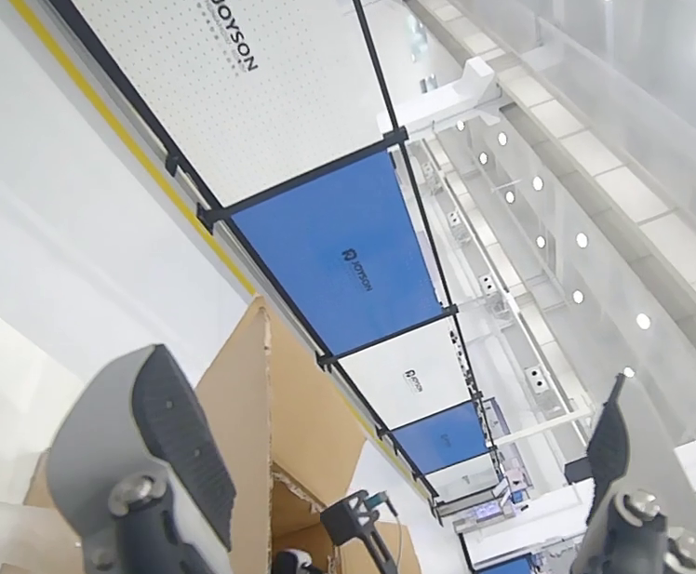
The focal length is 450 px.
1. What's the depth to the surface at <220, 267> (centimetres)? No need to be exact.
Maybe 251 cm.
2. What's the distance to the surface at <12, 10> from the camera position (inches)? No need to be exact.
Around 68 in.
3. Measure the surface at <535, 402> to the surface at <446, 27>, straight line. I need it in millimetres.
I'd say 7232 mm.
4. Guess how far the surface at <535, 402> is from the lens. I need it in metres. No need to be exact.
Estimated at 6.96 m.
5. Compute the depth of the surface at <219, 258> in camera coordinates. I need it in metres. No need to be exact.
About 2.56 m.
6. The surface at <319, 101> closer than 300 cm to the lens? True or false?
true
